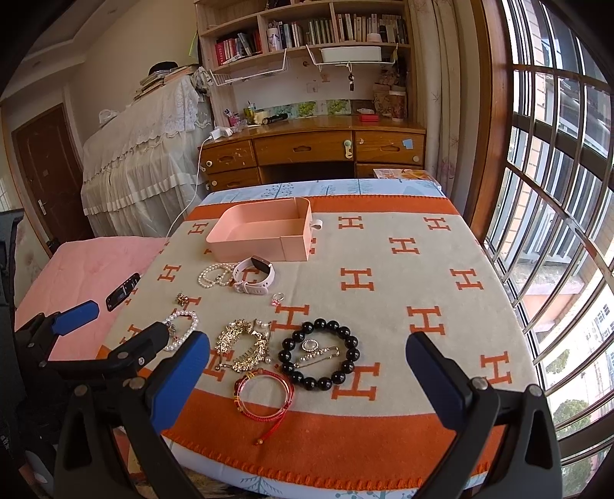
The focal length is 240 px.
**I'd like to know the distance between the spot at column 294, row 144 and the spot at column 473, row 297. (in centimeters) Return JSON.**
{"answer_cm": 101.8}

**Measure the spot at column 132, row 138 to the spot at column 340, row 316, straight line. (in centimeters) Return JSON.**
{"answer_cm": 174.3}

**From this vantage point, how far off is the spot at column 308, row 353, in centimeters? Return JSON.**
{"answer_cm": 25.5}

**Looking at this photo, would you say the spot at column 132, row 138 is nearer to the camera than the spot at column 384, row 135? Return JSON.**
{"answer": false}

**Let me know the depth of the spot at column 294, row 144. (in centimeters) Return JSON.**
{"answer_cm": 102.1}

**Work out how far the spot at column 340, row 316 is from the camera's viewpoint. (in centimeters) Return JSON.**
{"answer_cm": 28.8}

